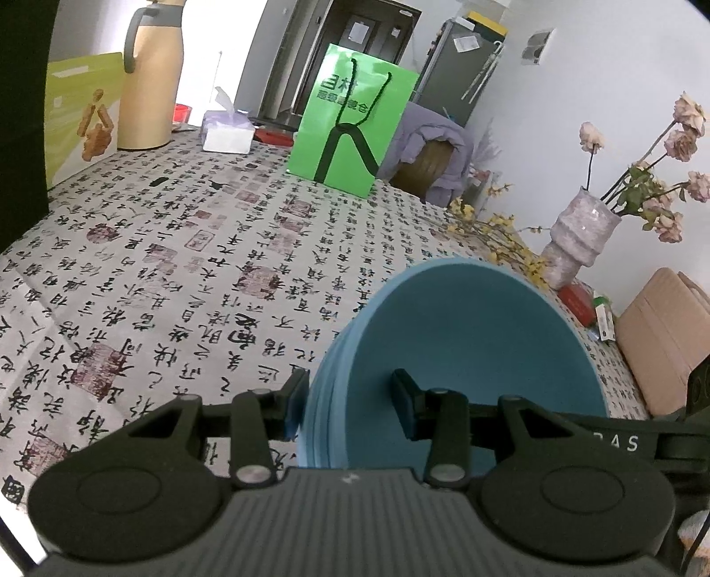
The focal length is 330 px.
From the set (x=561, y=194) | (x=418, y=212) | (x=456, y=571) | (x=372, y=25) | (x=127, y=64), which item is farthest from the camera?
(x=372, y=25)

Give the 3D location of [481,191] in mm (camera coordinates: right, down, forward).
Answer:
(921, -737, 2147)

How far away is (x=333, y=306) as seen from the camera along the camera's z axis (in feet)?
1.293

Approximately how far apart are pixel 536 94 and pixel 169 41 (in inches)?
85.70

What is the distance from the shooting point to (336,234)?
52.2cm

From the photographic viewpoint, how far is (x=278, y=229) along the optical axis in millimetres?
477

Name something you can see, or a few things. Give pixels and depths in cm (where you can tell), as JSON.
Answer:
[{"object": "tan thermos jug", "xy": [147, 76], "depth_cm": 43.0}, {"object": "green paper bag", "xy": [351, 138], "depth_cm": 60.4}, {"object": "calligraphy-print cloth", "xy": [178, 266], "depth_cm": 34.6}, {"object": "yellow-green box", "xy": [80, 116]}, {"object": "tissue box", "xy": [226, 133], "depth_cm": 60.2}]

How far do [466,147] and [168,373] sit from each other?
1322 millimetres

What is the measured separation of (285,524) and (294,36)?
459.0 cm

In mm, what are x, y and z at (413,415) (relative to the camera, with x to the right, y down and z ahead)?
(20, 38, 101)

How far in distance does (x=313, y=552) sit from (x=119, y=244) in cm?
41.9

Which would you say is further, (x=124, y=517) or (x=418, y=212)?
(x=418, y=212)

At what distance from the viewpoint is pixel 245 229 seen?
445 millimetres

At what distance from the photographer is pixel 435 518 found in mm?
47

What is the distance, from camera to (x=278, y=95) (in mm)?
3740

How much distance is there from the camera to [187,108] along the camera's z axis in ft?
8.052

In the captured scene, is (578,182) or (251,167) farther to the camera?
(578,182)

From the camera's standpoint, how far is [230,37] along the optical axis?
2.082m
